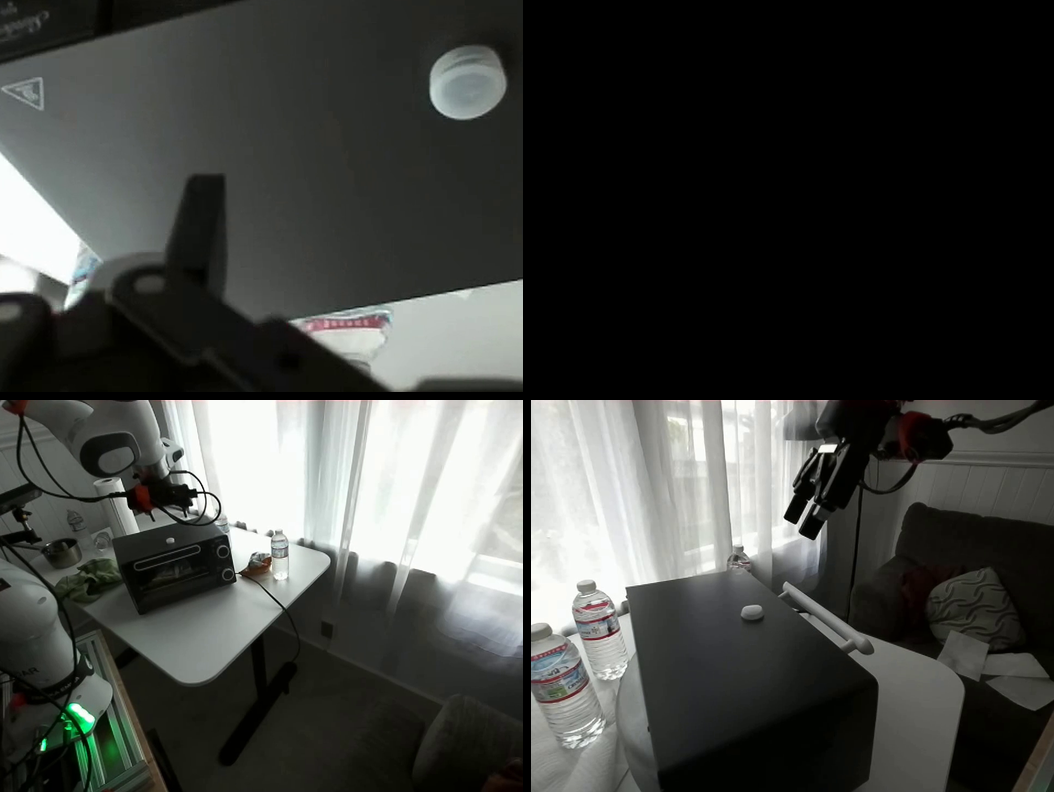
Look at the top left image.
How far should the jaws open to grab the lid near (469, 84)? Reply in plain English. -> Something like 0.026m.
